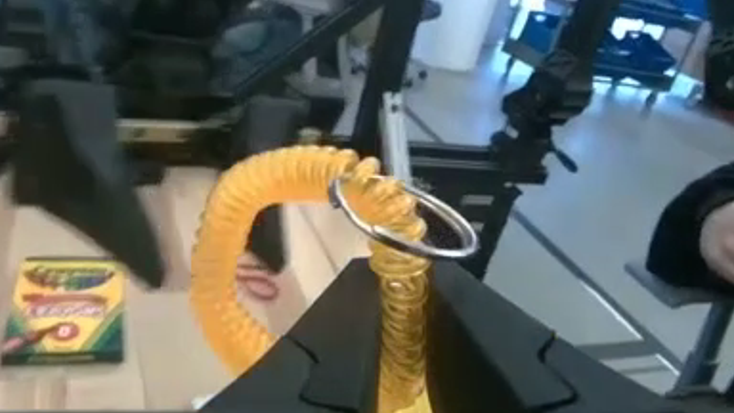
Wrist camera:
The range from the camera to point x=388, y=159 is 69cm.
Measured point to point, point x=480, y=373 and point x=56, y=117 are 19cm apart.
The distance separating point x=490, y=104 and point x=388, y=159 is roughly 348cm.
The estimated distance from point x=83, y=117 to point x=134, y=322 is 25cm.
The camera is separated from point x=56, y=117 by 21cm.
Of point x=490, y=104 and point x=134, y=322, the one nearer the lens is point x=134, y=322.
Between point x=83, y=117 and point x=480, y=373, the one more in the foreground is point x=480, y=373.
